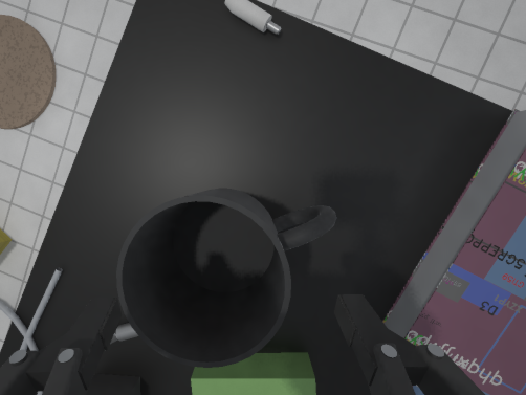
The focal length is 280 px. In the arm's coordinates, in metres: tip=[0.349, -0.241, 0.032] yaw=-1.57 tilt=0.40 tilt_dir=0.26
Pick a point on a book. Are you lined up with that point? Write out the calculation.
Book: pixel (502, 280)
Spot straight below the gripper: (242, 243)
Error right in the picture: about 0.173 m
Error up in the picture: about -0.015 m
Picture right, in the arm's axes = (cos(yaw), sin(yaw)) = (cos(-1.57), sin(-1.57)) = (0.001, -1.000)
Picture up, in the arm's axes = (-sin(yaw), cos(yaw)) = (1.000, 0.001)
Move = error right * picture right + error up * picture up = 0.173 * (0.001, -1.000) + (-0.015) * (1.000, 0.001) = (-0.015, -0.173) m
Target = tip + move = (0.349, -0.241) + (-0.015, -0.173) = (0.334, -0.414) m
Distance to move = sqrt((-0.015)^2 + (-0.173)^2) = 0.174 m
Lined up (within 0.02 m)? 0.174 >= 0.02, so no
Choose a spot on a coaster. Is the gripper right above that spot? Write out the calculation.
Coaster: pixel (3, 71)
Spot straight below the gripper: (242, 243)
Error right in the picture: about -0.201 m
Error up in the picture: about 0.143 m
Picture right, in the arm's axes = (cos(yaw), sin(yaw)) = (cos(-1.57), sin(-1.57)) = (0.001, -1.000)
Picture up, in the arm's axes = (-sin(yaw), cos(yaw)) = (1.000, 0.001)
Move = error right * picture right + error up * picture up = -0.201 * (0.001, -1.000) + 0.143 * (1.000, 0.001) = (0.143, 0.201) m
Target = tip + move = (0.349, -0.241) + (0.143, 0.201) = (0.492, -0.040) m
Distance to move = sqrt(0.143^2 + 0.201^2) = 0.247 m
Lined up (within 0.02 m)? 0.247 >= 0.02, so no
